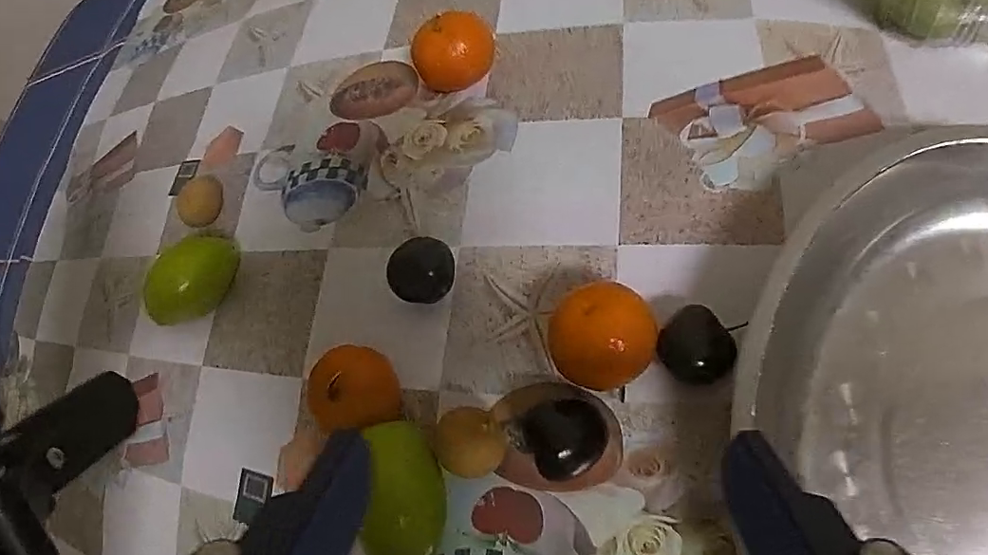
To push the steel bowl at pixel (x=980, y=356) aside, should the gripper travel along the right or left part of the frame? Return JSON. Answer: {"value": "right"}
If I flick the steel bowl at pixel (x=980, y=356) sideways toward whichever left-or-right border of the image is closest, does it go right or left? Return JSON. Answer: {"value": "right"}
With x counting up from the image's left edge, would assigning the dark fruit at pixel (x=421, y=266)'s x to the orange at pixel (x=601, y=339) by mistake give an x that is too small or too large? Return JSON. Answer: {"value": "too small"}
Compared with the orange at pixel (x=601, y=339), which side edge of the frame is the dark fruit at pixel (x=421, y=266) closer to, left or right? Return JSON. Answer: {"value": "left"}
